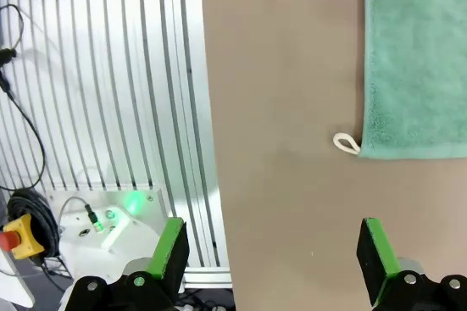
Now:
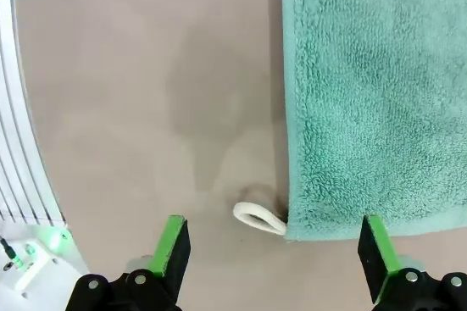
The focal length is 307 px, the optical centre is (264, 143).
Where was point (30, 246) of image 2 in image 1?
[111, 211]
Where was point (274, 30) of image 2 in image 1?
[360, 42]
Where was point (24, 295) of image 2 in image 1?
[110, 251]
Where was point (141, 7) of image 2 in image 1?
[295, 24]
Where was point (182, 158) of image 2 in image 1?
[309, 106]
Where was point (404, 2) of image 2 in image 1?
[418, 30]
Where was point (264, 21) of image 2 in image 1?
[356, 37]
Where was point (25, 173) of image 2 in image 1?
[116, 145]
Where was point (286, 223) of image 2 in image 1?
[360, 146]
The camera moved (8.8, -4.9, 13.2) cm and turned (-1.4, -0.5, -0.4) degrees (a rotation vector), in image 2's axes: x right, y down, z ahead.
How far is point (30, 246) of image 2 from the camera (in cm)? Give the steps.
Match in image 1: (111, 211)
Lens distortion: too large to triangulate
Depth by eye ≈ 33.9 cm
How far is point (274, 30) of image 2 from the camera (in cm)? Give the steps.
Match in image 1: (360, 42)
Lens distortion: too large to triangulate
Depth by eye ≈ 13.2 cm
